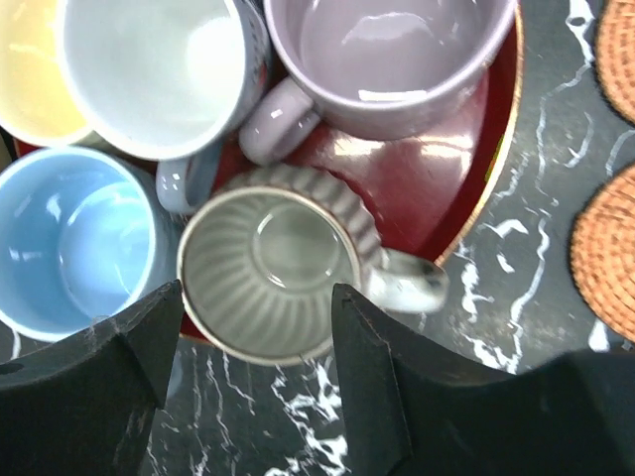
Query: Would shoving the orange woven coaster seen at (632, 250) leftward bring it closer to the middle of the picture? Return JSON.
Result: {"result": "yes"}
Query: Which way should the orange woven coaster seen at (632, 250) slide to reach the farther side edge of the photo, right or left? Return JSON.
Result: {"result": "left"}
